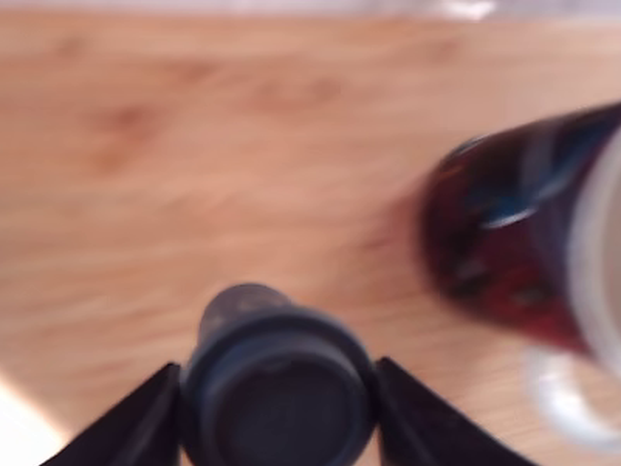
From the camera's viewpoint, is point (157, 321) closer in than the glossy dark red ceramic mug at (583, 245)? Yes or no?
no
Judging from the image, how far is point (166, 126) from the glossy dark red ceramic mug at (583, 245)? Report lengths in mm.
Around 126 mm.
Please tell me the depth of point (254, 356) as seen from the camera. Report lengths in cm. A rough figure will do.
I'd say 11 cm.
